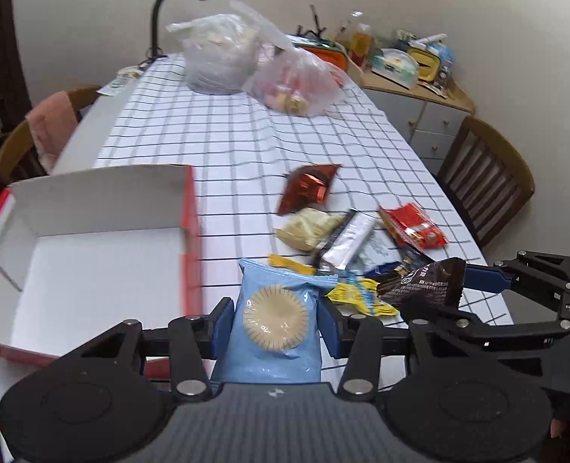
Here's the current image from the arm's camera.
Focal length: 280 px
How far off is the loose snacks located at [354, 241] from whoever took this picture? about 36.0 centimeters
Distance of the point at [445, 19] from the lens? about 87.3 centimeters
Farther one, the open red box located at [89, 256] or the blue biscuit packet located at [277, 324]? the open red box
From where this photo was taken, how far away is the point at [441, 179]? about 113.9 centimeters
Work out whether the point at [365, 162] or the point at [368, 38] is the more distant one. the point at [368, 38]
